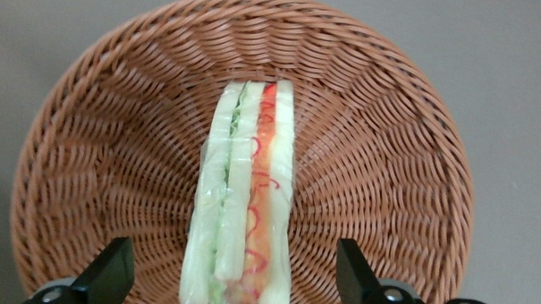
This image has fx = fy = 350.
<question>Please say distance from gripper finger tip until the basket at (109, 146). Answer in a sentence.</question>
<answer>The basket is located 134 millimetres from the end effector's fingertips.</answer>
<question>In the camera on the hand, the sandwich is how much up or down from the gripper center line? Answer in a sentence.</question>
<answer>In the wrist camera image, the vertical offset of the sandwich from the gripper's pointing line is 16 millimetres up.</answer>
<question>What left-right shift would put the TCP in line with the sandwich? Answer in a sentence.</question>
<answer>The off-center distance of the sandwich from the gripper centerline is 2 millimetres right.</answer>
<question>how much further does the gripper need to advance to be level with the sandwich
Answer in a sentence.</question>
<answer>The forward offset of the sandwich from the gripper's fingertips along the gripper's axis is 15 millimetres.</answer>
